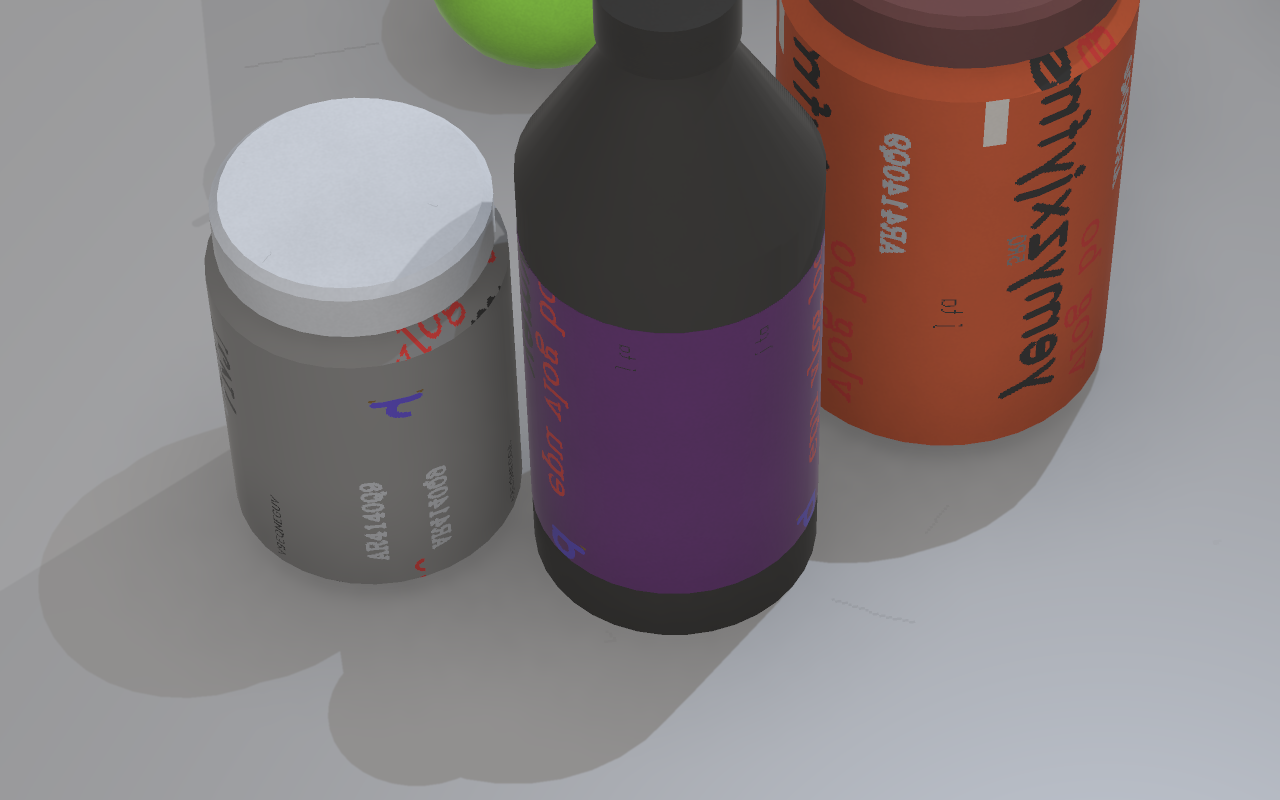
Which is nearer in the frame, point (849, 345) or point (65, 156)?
point (849, 345)

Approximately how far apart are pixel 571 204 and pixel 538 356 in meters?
0.051

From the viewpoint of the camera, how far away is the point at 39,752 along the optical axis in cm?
86.2

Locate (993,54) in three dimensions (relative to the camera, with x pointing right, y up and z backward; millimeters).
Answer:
(74, 73, -820)

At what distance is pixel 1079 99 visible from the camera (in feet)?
2.746

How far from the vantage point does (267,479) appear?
34.25 inches

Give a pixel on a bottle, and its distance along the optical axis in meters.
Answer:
[672,321], 0.803 meters

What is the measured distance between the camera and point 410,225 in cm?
82.9

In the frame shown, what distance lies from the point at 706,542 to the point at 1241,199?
193 mm

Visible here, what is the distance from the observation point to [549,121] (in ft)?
2.637

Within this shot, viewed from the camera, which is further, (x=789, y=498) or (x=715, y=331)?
(x=789, y=498)

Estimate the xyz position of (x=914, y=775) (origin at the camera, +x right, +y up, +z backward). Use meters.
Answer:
(0.060, -0.082, -0.854)

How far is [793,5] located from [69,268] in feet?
0.706

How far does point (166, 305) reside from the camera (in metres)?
0.951

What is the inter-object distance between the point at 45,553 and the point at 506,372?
120 millimetres

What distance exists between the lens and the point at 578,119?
79.3 cm

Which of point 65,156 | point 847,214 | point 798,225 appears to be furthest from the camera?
point 65,156

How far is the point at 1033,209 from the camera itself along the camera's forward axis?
33.65 inches
